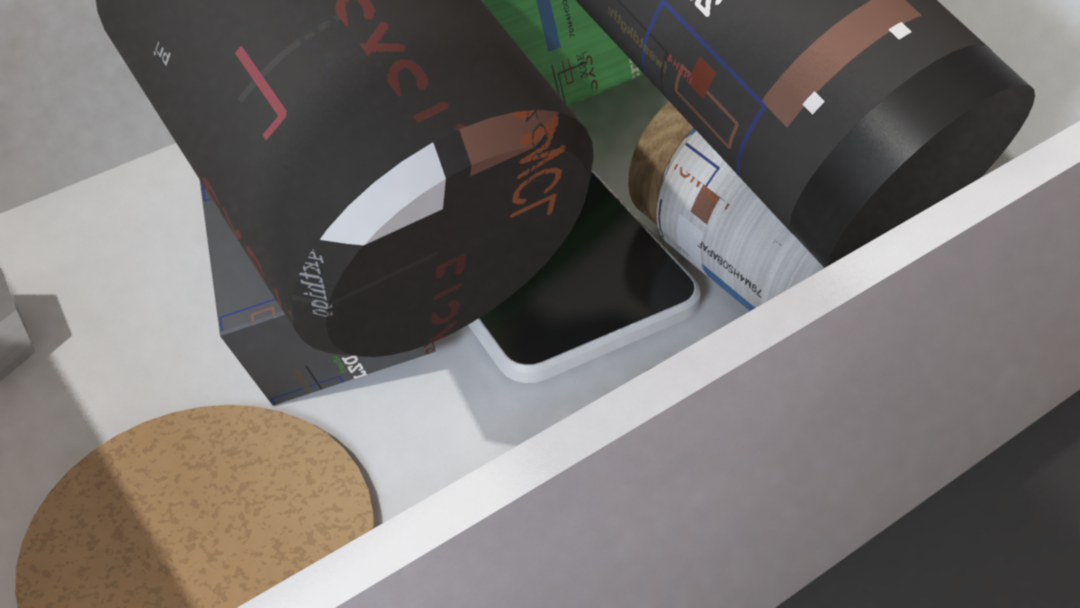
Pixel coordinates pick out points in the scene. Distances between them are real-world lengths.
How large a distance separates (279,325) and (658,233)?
0.493ft

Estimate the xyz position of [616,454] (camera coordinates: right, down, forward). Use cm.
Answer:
(1.5, 2.9, 23.7)

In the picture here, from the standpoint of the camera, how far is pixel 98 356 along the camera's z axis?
40.9 centimetres

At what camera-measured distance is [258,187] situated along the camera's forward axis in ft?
0.95

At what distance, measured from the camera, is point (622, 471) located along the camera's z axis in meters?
0.24

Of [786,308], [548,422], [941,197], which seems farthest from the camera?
[548,422]

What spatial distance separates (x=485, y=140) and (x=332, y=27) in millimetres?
46

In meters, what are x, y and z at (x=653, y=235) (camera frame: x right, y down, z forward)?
(0.040, -0.024, 0.437)

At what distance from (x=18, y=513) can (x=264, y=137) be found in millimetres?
156

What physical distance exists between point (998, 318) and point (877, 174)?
5.4cm

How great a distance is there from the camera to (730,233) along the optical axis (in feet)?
1.27

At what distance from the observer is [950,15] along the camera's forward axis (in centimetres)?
31.5

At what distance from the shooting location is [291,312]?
29.5 centimetres

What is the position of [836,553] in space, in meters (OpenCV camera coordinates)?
(0.083, 0.070, 0.348)

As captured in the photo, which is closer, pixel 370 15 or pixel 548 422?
pixel 370 15

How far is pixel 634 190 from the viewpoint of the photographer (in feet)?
1.39

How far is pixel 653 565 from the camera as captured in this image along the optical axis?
10.94 inches

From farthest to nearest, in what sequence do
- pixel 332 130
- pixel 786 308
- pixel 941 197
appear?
pixel 941 197, pixel 332 130, pixel 786 308

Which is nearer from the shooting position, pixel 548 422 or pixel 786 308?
pixel 786 308

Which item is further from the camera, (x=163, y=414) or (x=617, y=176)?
(x=617, y=176)

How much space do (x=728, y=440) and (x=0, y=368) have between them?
25.4 cm

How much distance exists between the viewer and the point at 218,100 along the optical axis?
0.30m

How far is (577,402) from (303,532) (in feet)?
0.31
